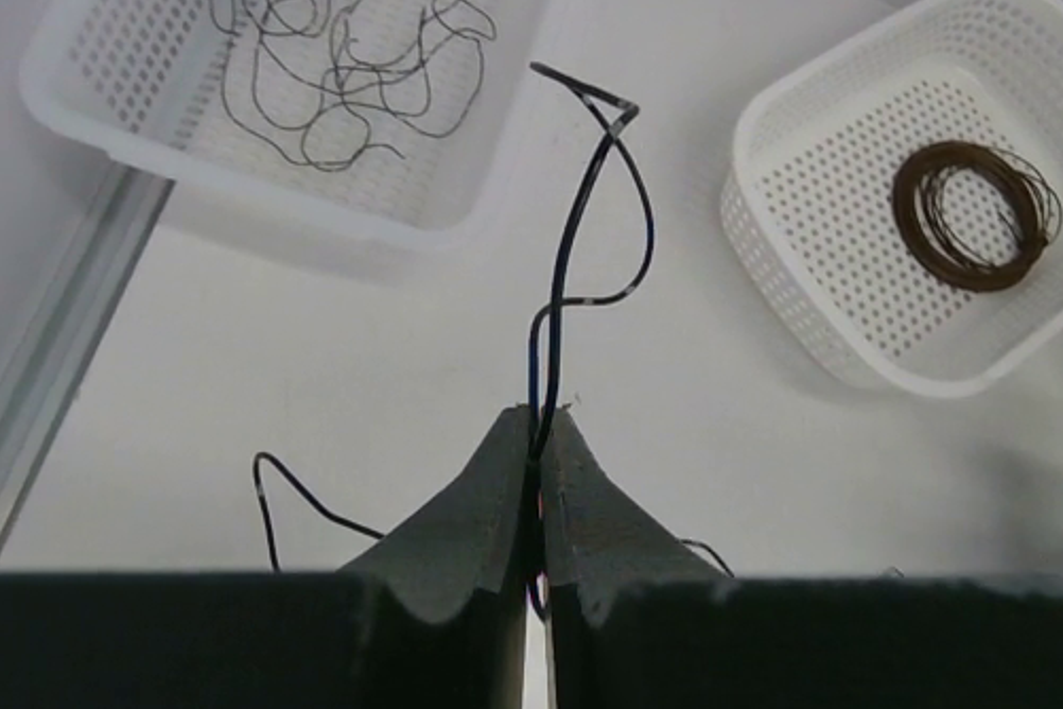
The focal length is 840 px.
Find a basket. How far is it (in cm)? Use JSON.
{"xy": [989, 64], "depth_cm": 69.7}
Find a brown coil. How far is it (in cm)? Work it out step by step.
Location: (924, 177)
Endpoints: (914, 152), (1030, 268)
Size in pixels = √((1030 - 914)² + (268 - 152)²) = 164 px
Actual size ≈ 12.7 cm
Depth = focal length · actual size / size in pixels = 840 · 12.7 / 164 = 65.0 cm
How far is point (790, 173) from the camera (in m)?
0.644
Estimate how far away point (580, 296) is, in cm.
57.8
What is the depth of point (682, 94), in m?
0.651
